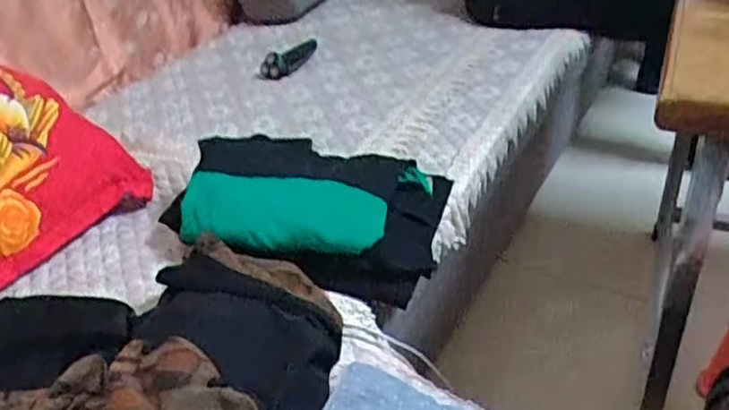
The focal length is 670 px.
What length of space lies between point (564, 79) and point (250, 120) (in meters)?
0.757

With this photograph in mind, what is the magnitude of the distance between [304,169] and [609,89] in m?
1.284

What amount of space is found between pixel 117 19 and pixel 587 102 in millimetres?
1210

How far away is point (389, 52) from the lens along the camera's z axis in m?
1.408

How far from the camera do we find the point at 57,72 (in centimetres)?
125.7

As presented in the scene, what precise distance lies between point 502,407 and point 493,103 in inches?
43.30

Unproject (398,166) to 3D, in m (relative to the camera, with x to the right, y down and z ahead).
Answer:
(0.047, -0.052, 0.904)

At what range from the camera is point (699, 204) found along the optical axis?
0.746m

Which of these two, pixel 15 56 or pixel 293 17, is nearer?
pixel 15 56

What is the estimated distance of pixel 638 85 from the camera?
85.58 inches

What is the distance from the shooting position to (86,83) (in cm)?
130.2

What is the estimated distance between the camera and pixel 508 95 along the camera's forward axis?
126.4 centimetres

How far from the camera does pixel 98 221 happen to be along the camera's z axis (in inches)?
37.83

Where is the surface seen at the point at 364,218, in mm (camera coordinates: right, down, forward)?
(-1, 17, 807)

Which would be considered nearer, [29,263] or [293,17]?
[29,263]

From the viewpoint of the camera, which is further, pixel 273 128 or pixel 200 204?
pixel 273 128

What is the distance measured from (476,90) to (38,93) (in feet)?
2.504

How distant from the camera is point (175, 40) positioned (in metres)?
1.464

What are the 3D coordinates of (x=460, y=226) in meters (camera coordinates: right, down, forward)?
(0.141, 0.031, 0.979)

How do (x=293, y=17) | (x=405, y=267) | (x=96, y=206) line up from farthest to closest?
(x=293, y=17)
(x=96, y=206)
(x=405, y=267)

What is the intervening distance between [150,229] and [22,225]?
17.1 cm

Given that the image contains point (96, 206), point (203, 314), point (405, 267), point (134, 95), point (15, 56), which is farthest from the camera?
point (134, 95)

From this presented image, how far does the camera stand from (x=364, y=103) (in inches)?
48.56
